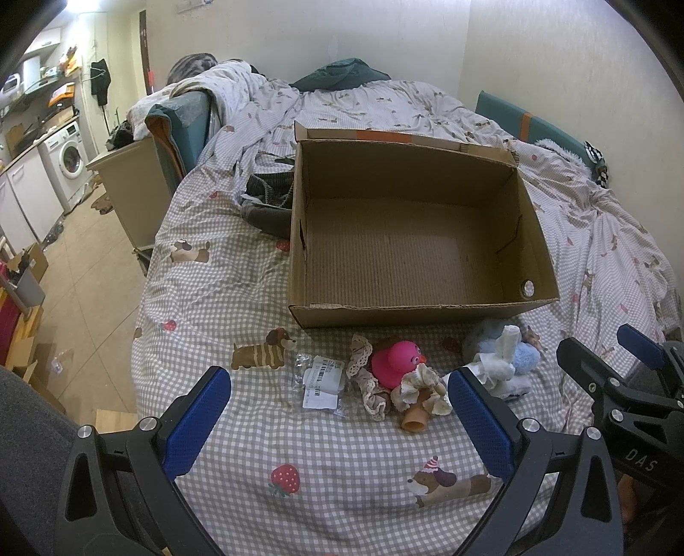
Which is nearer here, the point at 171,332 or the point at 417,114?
the point at 171,332

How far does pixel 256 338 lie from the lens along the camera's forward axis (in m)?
0.27

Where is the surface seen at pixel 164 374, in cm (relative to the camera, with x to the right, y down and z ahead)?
(-18.6, 8.9, 22.5)

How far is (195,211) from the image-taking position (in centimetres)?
40.0

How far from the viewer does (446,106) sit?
109.3 cm

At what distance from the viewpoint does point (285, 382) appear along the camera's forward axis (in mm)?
236

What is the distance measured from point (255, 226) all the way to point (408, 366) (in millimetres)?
280

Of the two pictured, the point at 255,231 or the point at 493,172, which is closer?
the point at 493,172

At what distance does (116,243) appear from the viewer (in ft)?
3.67

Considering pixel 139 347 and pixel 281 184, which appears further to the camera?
pixel 281 184

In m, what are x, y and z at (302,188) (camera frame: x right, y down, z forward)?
(-0.041, -0.116, 0.281)

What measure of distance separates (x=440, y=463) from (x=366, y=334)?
156mm

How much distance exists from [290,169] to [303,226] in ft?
1.00

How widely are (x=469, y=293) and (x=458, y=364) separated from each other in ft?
0.34

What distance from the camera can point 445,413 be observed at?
194 mm

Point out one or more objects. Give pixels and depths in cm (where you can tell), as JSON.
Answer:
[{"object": "label", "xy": [321, 380], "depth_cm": 23.3}, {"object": "open cardboard box", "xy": [427, 306]}, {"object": "washing machine", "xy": [69, 160]}, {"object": "pink soft toy", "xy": [395, 364], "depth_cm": 21.4}, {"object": "tiled floor", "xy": [77, 273]}, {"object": "bed", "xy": [240, 324], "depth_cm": 27.7}]

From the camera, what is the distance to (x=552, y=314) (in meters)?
0.32

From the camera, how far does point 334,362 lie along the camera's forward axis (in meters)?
0.25
